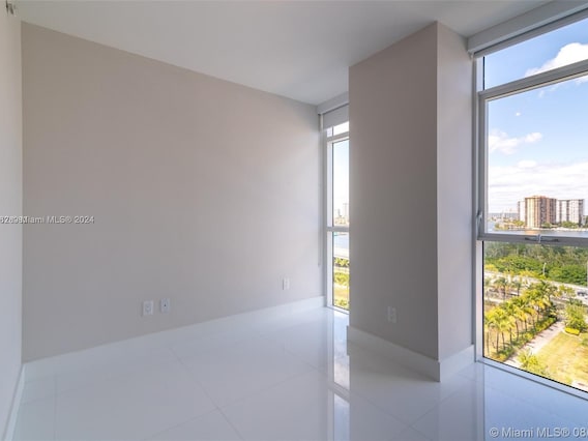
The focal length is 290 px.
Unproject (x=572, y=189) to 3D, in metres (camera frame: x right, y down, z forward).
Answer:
(1.90, -0.21, 1.99)

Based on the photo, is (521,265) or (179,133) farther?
(179,133)

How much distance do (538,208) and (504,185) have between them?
279 millimetres

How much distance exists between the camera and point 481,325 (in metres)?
2.43

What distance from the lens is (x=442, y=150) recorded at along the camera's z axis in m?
2.19

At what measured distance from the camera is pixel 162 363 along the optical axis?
7.78ft

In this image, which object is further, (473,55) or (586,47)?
(473,55)

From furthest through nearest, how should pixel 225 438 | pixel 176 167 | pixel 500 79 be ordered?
1. pixel 176 167
2. pixel 500 79
3. pixel 225 438

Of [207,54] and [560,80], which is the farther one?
[207,54]

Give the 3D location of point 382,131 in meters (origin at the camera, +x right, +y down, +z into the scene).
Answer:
(0.77, -0.77, 2.54)

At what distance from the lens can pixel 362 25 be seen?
2.20m

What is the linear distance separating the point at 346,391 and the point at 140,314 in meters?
1.86

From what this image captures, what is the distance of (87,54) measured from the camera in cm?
235

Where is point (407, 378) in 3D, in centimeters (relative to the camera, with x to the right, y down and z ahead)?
(84, 118, 217)

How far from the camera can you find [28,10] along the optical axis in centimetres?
200

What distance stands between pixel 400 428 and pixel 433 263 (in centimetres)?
110

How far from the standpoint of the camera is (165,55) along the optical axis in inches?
102

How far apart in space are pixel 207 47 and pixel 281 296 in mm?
2660

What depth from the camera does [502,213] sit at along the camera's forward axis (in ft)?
7.60

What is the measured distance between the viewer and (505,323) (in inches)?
92.0

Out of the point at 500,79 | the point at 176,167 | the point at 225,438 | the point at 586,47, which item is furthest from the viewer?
the point at 176,167

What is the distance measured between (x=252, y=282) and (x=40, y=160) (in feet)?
6.99

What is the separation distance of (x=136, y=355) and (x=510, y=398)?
285cm
